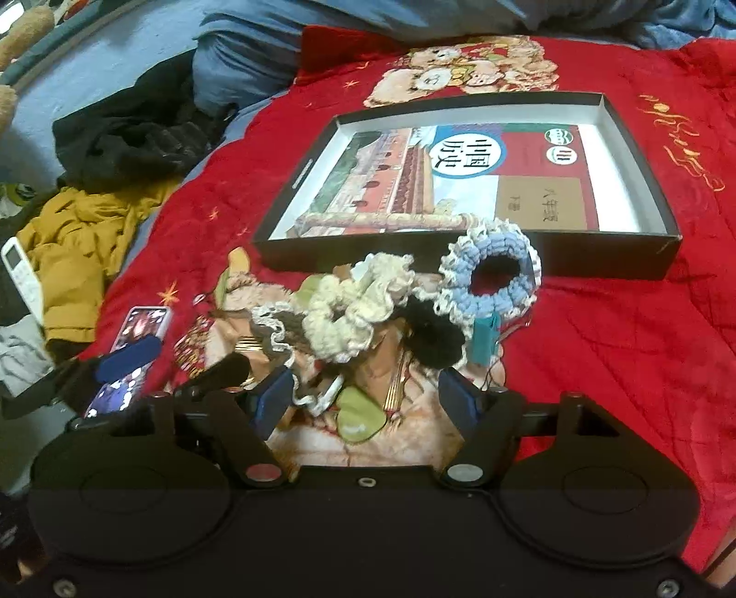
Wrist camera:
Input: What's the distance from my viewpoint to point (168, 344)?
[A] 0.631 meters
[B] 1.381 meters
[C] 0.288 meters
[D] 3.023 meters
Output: [C]
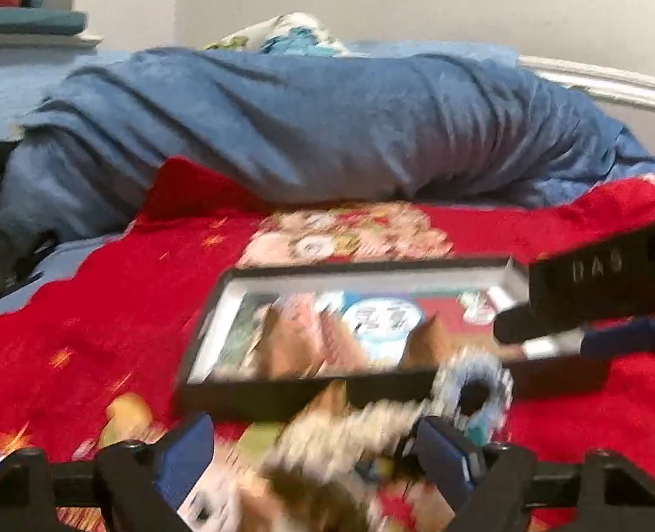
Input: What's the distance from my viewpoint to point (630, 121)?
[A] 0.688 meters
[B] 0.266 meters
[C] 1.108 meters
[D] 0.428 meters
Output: [C]
